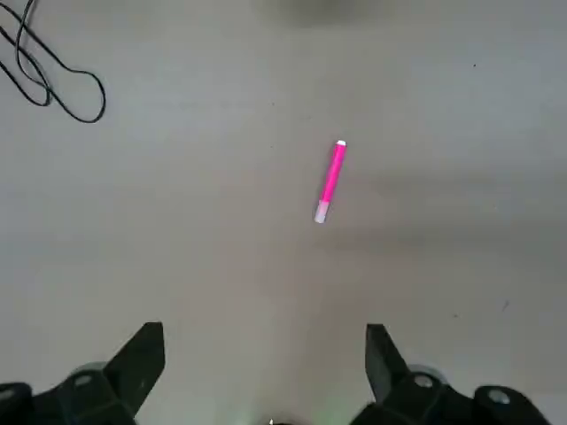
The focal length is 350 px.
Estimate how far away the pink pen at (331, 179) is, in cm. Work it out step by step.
Real size ~ 13.1 cm
Endpoints: (319, 222), (342, 141)
Size in pixels = sqrt((342 - 319)**2 + (222 - 141)**2) = 84 px
Distance from the camera = focal length * real size / size in pixels = 350 * 13.1 / 84 = 54.6 cm
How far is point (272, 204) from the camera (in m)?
0.558
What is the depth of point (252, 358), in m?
0.623
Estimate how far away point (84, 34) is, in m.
0.513
